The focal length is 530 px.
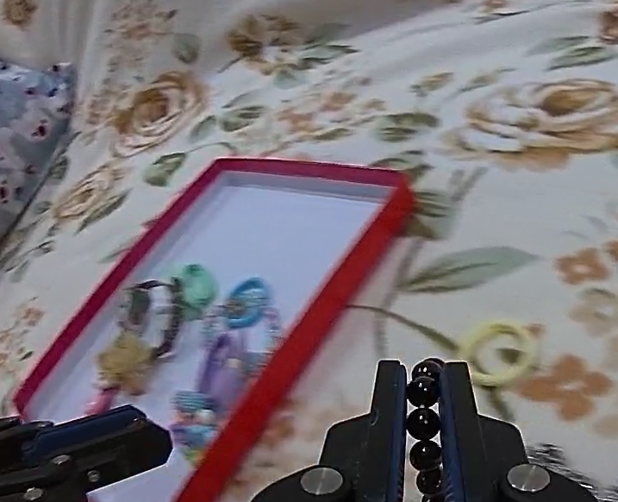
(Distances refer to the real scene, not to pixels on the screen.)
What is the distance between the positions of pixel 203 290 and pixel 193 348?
0.049m

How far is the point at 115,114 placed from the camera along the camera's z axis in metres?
0.760

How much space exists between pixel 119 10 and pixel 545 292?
721 millimetres

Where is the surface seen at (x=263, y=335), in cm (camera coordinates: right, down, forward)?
(-3.0, 5.4, 33.7)

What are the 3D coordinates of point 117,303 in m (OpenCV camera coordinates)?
(-0.165, 0.044, 0.433)

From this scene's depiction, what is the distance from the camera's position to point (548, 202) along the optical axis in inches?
11.69

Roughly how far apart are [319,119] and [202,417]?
1.091 feet

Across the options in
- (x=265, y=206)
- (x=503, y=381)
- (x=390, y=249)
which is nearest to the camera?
(x=503, y=381)

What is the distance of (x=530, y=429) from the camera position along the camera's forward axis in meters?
0.208

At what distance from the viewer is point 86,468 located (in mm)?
177

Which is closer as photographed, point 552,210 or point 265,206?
point 552,210

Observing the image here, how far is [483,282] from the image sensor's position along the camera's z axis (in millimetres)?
283

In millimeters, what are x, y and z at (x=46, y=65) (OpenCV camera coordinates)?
(-499, -327, 852)

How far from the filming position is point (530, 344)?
23.9cm

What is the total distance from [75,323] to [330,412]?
25.2 cm

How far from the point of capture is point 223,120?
64.2cm

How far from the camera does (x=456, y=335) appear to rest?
0.877 feet

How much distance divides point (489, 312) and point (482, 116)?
7.43 inches

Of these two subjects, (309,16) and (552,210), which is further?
(309,16)

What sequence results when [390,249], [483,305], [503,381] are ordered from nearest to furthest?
[503,381], [483,305], [390,249]

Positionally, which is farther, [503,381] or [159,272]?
[159,272]

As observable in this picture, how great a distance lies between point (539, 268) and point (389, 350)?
0.308 feet

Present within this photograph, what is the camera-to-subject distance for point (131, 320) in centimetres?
39.1
